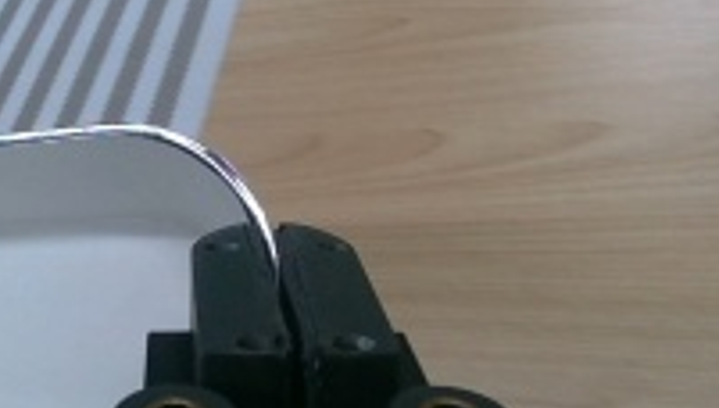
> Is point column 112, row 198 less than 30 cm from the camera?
Yes
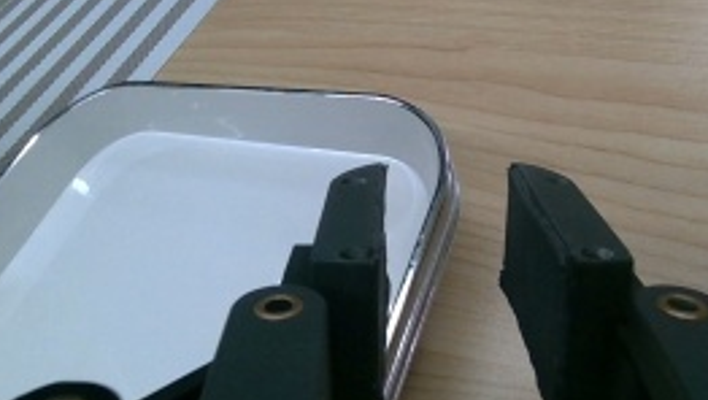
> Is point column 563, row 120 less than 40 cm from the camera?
Yes
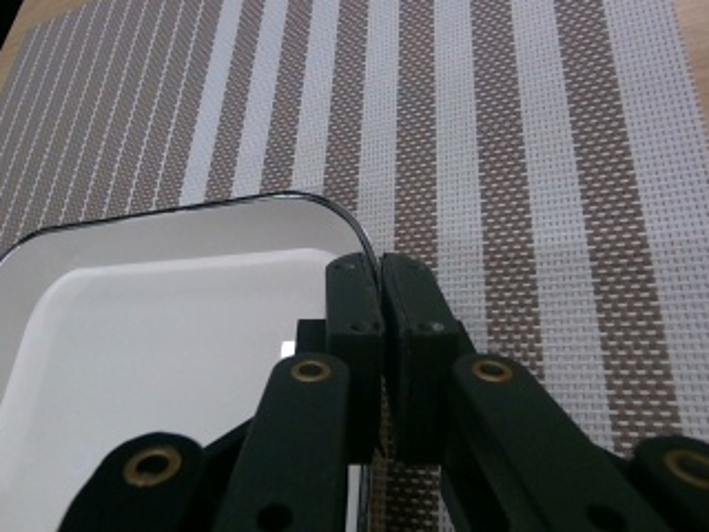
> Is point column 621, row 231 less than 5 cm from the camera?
No
